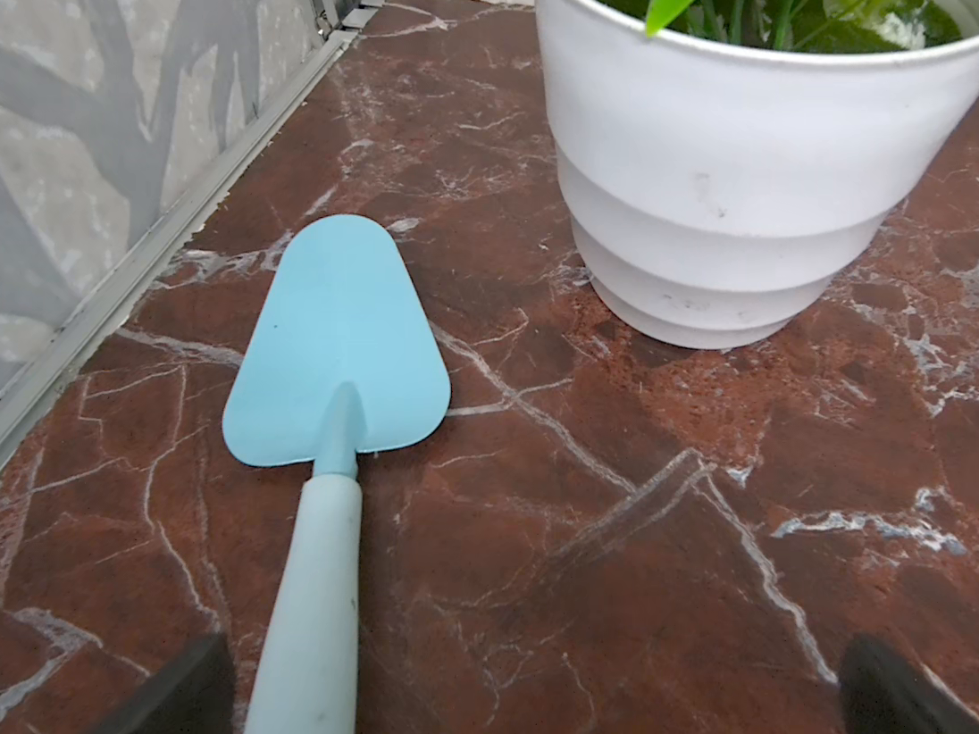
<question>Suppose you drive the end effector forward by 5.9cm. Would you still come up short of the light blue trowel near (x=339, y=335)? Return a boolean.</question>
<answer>true</answer>
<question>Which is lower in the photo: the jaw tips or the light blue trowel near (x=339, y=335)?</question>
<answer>The jaw tips are lower in the photo.</answer>
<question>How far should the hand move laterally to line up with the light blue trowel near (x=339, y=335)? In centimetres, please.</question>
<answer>Close to 7.1cm left.</answer>
